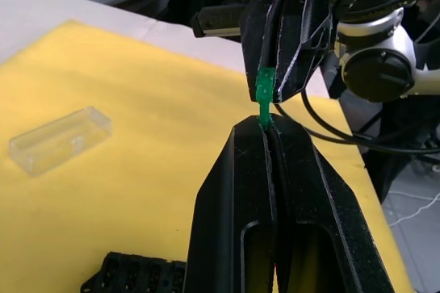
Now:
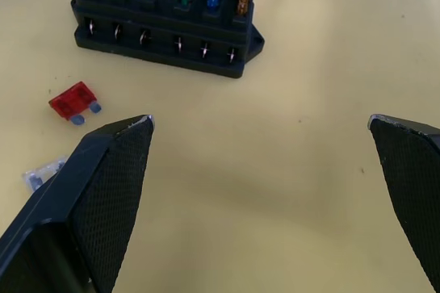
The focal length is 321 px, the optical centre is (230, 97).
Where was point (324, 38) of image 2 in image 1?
hidden
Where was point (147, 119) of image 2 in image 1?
on the gripper
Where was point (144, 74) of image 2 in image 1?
out of view
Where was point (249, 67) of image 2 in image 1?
out of view
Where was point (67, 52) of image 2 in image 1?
out of view
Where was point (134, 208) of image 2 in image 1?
on the gripper
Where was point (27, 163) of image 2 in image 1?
out of view
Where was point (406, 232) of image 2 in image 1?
on the gripper
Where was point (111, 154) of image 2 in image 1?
on the gripper
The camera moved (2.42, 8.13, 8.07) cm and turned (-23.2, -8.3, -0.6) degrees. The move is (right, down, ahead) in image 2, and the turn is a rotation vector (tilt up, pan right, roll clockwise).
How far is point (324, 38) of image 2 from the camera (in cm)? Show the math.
Same point in image 1: hidden, so can't triangulate
Depth ≈ 21.9 cm
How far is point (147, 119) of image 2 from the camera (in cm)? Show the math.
Same point in image 1: it moves with the camera, so can't triangulate
Depth ≈ 9.9 cm
